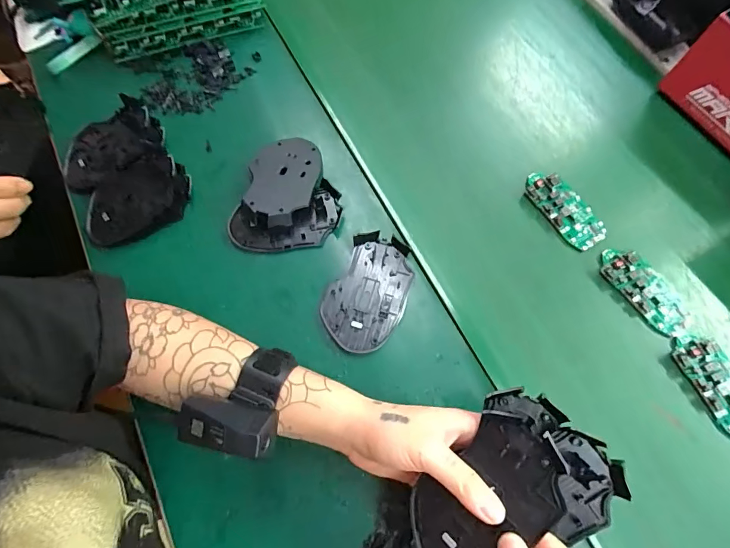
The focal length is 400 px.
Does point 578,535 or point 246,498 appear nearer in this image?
point 578,535

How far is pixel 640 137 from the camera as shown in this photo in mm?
489

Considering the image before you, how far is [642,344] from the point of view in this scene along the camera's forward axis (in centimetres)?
38.1

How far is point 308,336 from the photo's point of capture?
14.81 inches

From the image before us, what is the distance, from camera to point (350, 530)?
32.4cm

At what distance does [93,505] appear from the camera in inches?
8.57

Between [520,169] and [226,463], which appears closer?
[226,463]

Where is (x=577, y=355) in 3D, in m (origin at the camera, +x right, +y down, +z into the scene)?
(0.203, 0.078, 0.379)

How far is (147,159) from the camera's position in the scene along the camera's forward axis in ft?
1.389

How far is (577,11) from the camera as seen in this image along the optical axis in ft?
1.776

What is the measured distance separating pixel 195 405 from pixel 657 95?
0.605 metres

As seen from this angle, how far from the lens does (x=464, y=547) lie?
25.7 centimetres

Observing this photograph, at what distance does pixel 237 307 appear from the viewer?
1.279 ft

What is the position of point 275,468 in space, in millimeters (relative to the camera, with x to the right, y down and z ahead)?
(-78, 170, 345)

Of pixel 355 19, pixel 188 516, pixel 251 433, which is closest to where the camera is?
pixel 251 433

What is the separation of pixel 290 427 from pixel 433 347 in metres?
0.149

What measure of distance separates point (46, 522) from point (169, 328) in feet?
0.479

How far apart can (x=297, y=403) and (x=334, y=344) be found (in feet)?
0.263

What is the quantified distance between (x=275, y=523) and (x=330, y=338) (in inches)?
6.22

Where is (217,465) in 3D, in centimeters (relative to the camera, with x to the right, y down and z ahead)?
(-12.8, 16.8, 34.6)

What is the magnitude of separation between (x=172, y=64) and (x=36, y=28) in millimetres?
206

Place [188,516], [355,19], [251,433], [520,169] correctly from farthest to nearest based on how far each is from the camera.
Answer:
[355,19] > [520,169] > [188,516] > [251,433]

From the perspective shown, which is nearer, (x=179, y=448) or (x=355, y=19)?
(x=179, y=448)
